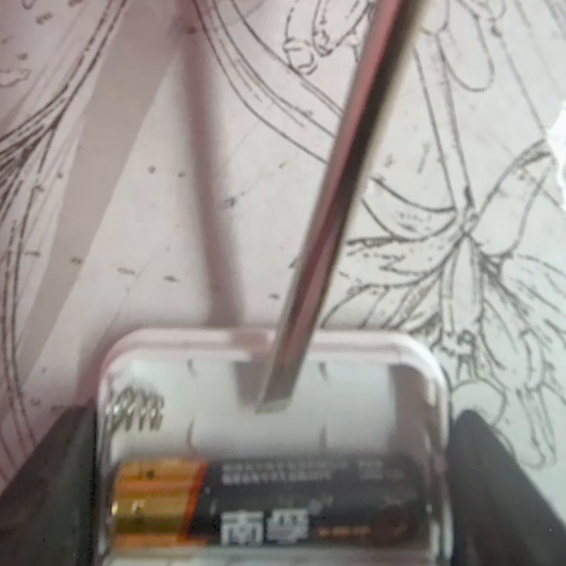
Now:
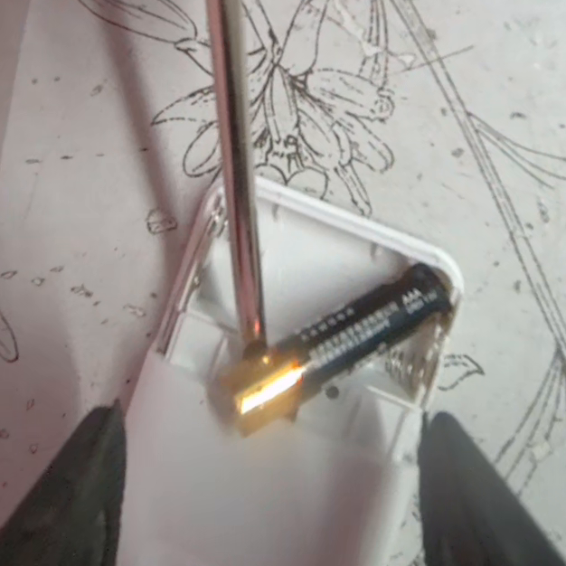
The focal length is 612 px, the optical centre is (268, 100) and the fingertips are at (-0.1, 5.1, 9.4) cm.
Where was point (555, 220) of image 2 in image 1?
out of view
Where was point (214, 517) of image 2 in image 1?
out of view
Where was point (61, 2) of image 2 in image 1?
[206, 79]
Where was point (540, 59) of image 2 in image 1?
out of view
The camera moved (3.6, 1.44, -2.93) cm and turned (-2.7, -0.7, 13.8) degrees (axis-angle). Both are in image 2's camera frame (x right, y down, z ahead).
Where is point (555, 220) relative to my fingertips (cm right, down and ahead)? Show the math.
In image 1: out of view, so can't triangulate
Estimated depth ≈ 12.4 cm
Right of the camera ≈ 5.9 cm
Down from the camera ≈ 2.3 cm
From the fingertips = (right, down, depth) - fingertips = (5.9, 2.3, 12.4) - (-0.1, 5.1, 9.4) = (6.0, -2.8, 3.0) cm
Would closing now pinch that exact spot? no
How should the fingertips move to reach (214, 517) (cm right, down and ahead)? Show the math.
In image 1: out of view, so can't triangulate
Estimated depth ≈ 10.9 cm
Right of the camera ≈ -0.9 cm
Down from the camera ≈ 7.0 cm
From the fingertips = (right, down, depth) - fingertips = (-0.9, 7.0, 10.9) - (-0.1, 5.1, 9.4) = (-0.8, 1.9, 1.5) cm
Would closing now pinch that exact spot? no
